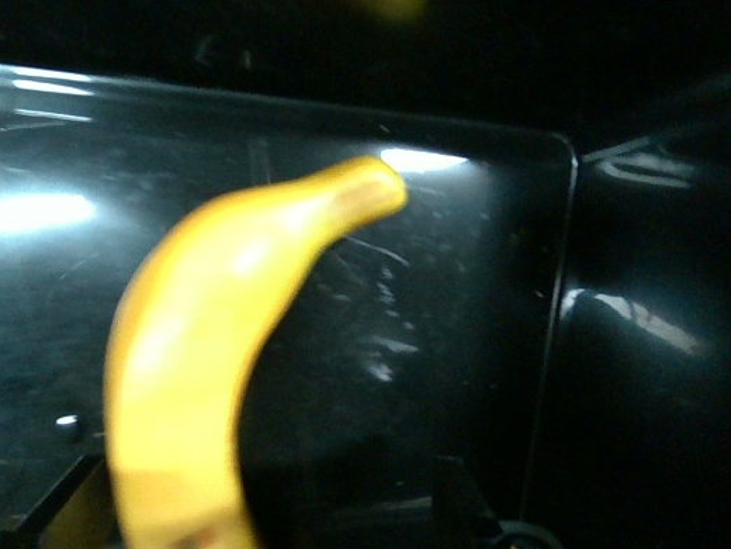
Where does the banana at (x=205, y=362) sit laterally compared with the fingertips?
1.4 centimeters left, approximately.
